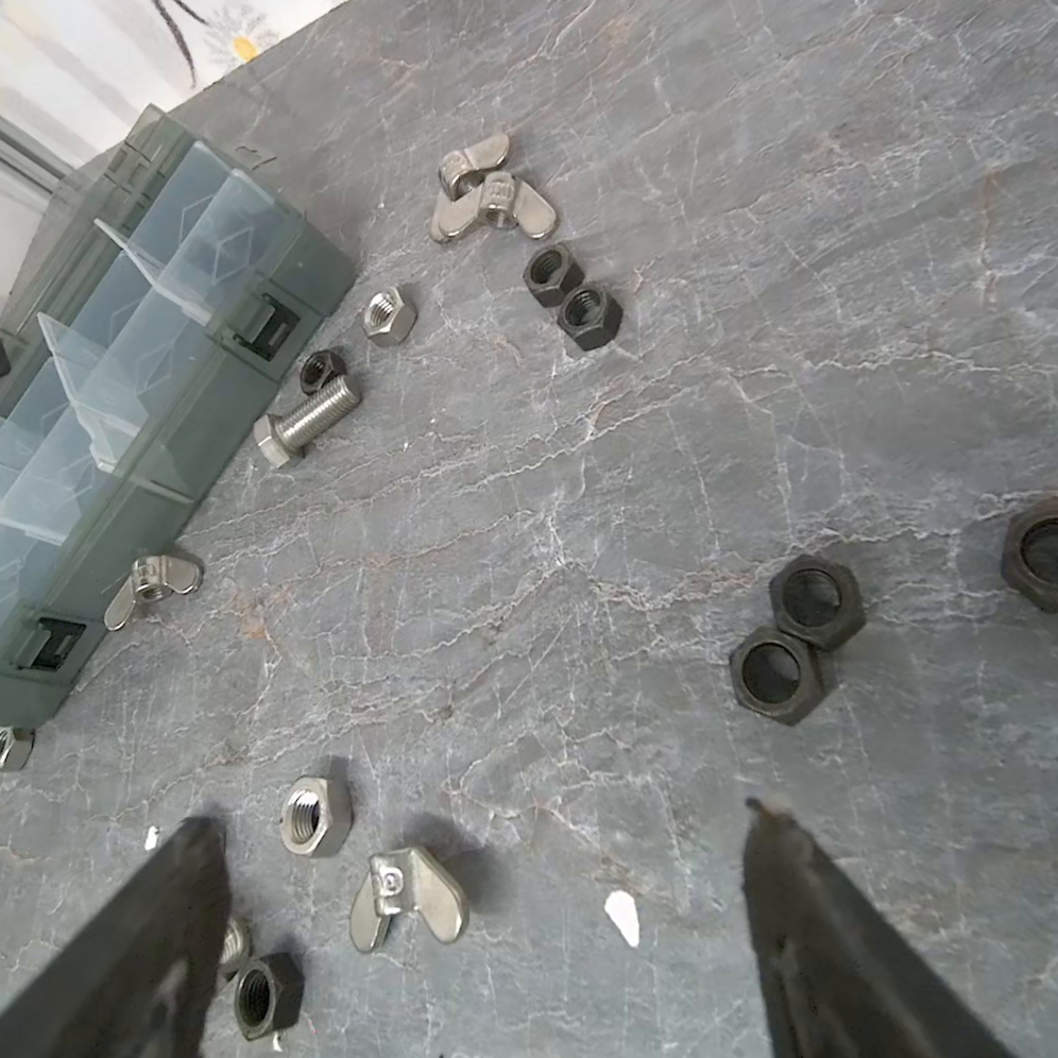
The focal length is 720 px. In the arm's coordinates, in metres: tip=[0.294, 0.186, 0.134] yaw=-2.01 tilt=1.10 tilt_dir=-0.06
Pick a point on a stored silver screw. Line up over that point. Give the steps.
Stored silver screw: pixel (288, 431)
Going straight down, the gripper lands at: (760, 869)
Gap right in the picture ~ -0.178 m
Gap up in the picture ~ 0.170 m
Picture right, in the arm's axes = (cos(yaw), sin(yaw)) = (cos(-2.01), sin(-2.01)) = (-0.425, -0.905)
Picture up, in the arm's axes = (-sin(yaw), cos(yaw)) = (0.905, -0.425)
Move = gap right * picture right + gap up * picture up = -0.178 * (-0.425, -0.905) + 0.170 * (0.905, -0.425) = (0.230, 0.089) m
Target = tip + move = (0.294, 0.186) + (0.230, 0.089) = (0.524, 0.275) m
Distance to move = sqrt(0.230**2 + 0.089**2) = 0.247 m
Lined up already (within 0.02 m)? 0.247 >= 0.02, so no
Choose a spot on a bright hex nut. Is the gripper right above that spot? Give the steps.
Bright hex nut: pixel (317, 816)
Going straight down, the gripper lands at: (760, 869)
Gap right in the picture ~ -0.159 m
Gap up in the picture ~ 0.018 m
Picture right, in the arm's axes = (cos(yaw), sin(yaw)) = (cos(-2.01), sin(-2.01)) = (-0.425, -0.905)
Picture up, in the arm's axes = (-sin(yaw), cos(yaw)) = (0.905, -0.425)
Move = gap right * picture right + gap up * picture up = -0.159 * (-0.425, -0.905) + 0.018 * (0.905, -0.425) = (0.084, 0.136) m
Target = tip + move = (0.294, 0.186) + (0.084, 0.136) = (0.378, 0.322) m
Distance to move = sqrt(0.084**2 + 0.136**2) = 0.160 m
Lined up (within 0.02 m)? 0.160 >= 0.02, so no
